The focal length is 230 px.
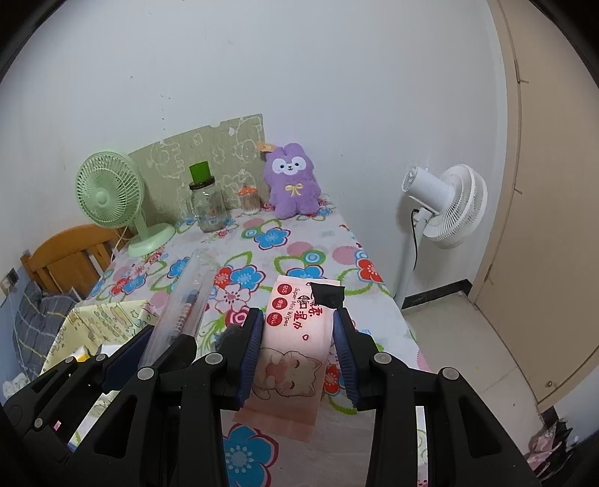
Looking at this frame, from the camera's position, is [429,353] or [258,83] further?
[429,353]

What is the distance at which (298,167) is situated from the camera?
0.580 m

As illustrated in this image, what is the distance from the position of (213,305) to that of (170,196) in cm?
48.8

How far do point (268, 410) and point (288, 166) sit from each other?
1.899 ft

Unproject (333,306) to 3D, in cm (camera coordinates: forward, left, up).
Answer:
(12.4, -2.0, -2.7)

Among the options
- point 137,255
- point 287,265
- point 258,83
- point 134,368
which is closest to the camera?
point 134,368

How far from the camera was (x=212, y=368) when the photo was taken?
2.79 inches

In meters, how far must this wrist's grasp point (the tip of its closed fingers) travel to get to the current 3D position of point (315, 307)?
0.013

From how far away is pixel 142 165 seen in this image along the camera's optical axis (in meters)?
0.579

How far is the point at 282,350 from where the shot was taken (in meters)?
0.108

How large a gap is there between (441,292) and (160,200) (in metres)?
1.440

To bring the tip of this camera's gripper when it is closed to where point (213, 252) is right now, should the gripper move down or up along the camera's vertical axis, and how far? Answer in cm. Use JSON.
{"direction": "up", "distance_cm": 4.7}

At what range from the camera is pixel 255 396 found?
96mm

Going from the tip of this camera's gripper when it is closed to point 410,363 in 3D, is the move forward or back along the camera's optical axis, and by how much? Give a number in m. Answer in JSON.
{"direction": "forward", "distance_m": 0.109}

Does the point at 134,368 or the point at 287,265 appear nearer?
the point at 134,368

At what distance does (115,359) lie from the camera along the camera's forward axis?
3.43 inches

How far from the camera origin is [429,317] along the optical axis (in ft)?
3.550

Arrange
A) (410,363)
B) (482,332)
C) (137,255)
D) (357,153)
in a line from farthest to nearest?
(482,332)
(357,153)
(137,255)
(410,363)

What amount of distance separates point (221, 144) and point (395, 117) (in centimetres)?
55.7

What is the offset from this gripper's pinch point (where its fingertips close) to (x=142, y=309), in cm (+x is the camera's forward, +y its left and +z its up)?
(10.4, 19.3, -2.8)

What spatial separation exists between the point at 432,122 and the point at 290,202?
604 mm

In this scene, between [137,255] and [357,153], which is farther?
[357,153]

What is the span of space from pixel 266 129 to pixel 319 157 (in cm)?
18.5

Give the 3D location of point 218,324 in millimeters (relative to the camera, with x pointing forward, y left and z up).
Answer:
(331, 122, -105)

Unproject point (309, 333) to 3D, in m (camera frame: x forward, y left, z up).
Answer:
(0.113, -0.006, -0.039)

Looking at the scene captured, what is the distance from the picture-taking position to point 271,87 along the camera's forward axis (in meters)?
0.523

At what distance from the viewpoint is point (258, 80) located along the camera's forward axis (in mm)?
506
